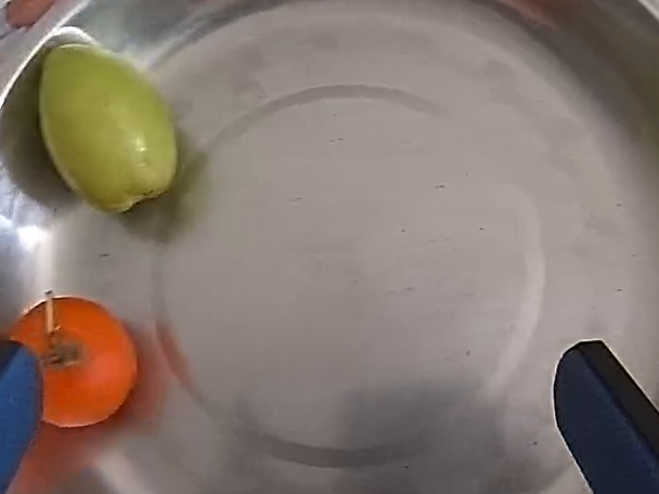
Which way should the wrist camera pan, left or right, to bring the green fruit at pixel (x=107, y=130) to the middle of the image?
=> left
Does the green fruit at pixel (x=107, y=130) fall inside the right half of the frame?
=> no
